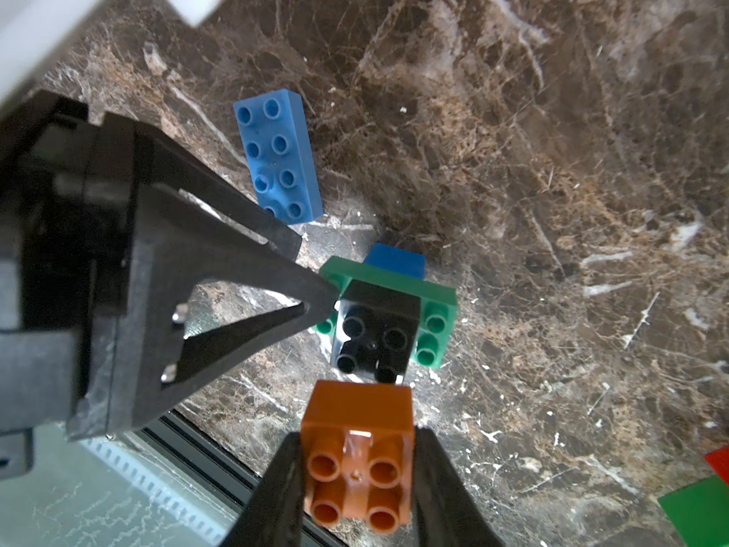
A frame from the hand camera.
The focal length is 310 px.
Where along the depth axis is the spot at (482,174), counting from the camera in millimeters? approximately 166 mm
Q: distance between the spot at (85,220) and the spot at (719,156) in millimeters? approximately 247 mm
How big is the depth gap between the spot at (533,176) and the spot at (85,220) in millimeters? approximately 89 mm
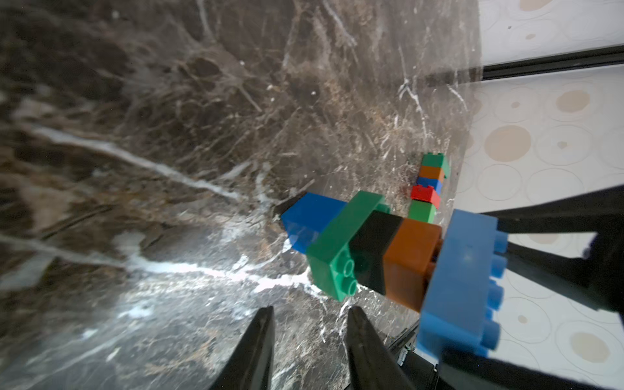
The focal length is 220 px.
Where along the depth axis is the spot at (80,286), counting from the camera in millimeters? approximately 87 mm
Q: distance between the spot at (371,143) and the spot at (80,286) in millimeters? approximately 237 mm
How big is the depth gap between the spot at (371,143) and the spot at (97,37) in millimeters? approximately 160 mm
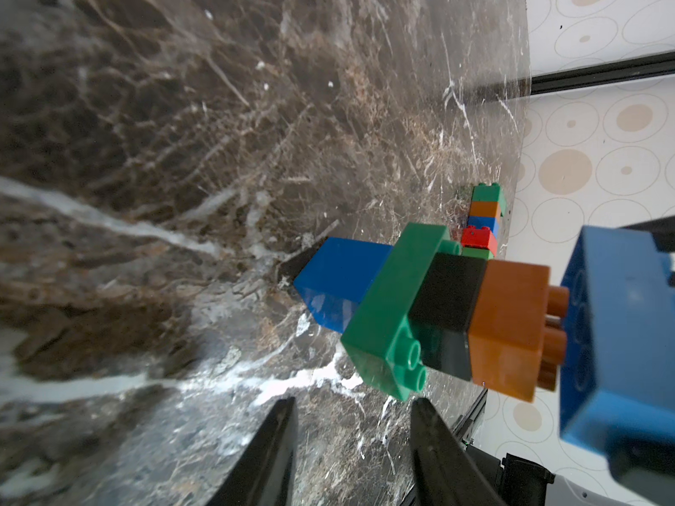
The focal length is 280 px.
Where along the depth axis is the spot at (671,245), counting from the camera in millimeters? approximately 92 mm
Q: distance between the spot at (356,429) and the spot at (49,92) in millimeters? approximately 215 mm
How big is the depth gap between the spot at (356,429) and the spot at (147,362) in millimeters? approximately 109 mm
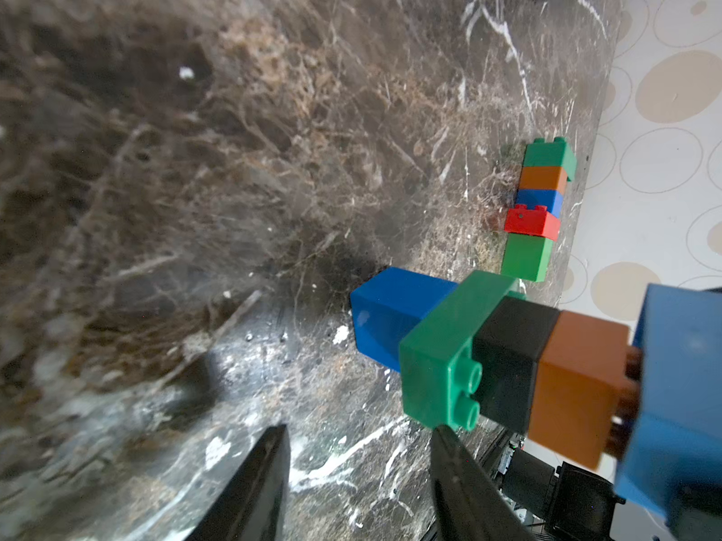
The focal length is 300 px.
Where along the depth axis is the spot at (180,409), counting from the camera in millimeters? approximately 93 mm
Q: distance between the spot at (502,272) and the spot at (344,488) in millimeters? approximately 225 mm
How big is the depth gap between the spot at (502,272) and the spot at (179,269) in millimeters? approximately 212 mm
